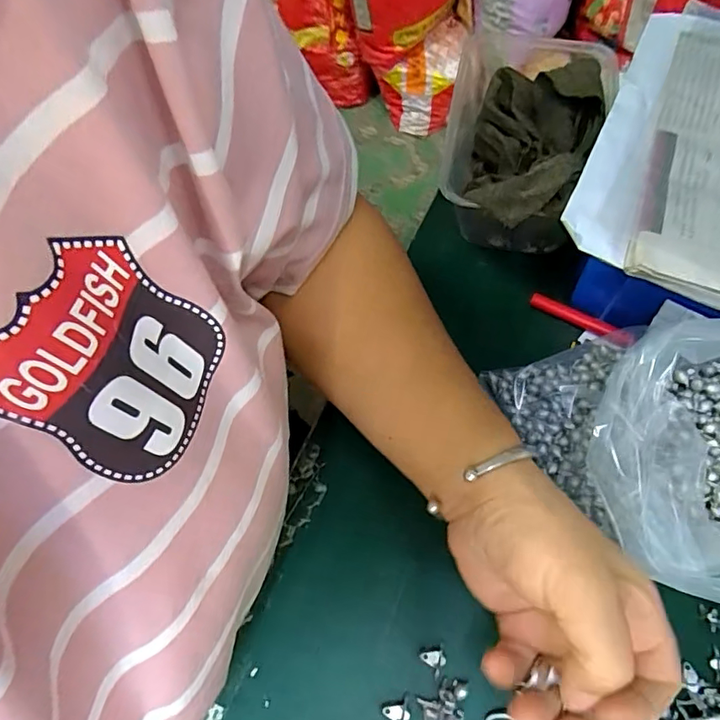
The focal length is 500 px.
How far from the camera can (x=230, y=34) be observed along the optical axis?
0.525 ft

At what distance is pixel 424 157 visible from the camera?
1488 mm

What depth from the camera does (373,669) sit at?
25.4 cm

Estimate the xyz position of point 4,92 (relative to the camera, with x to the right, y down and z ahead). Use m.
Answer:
(-0.072, -0.053, 0.115)

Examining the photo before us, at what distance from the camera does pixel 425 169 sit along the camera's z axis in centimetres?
146.3

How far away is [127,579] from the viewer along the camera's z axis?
0.549ft

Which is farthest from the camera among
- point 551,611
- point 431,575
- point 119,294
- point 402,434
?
point 431,575

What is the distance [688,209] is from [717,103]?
91mm

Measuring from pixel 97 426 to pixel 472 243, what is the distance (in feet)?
0.978

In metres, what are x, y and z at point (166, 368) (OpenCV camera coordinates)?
(-0.057, 0.004, 0.157)

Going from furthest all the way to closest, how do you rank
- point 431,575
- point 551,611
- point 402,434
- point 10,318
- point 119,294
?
point 431,575 → point 402,434 → point 551,611 → point 119,294 → point 10,318

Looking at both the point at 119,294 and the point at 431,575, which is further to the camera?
the point at 431,575

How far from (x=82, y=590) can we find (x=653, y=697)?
0.214 metres

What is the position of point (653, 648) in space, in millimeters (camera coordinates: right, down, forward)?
(117, 115, 182)

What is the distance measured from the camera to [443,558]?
10.81 inches

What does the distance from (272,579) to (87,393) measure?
185 millimetres

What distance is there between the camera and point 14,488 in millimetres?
141

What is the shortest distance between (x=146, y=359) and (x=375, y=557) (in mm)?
188

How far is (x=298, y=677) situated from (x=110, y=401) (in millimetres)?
196

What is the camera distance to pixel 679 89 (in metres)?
0.289

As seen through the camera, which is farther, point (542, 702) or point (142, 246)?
point (542, 702)

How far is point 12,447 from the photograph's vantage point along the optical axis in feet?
0.444

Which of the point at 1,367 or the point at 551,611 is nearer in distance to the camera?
the point at 1,367
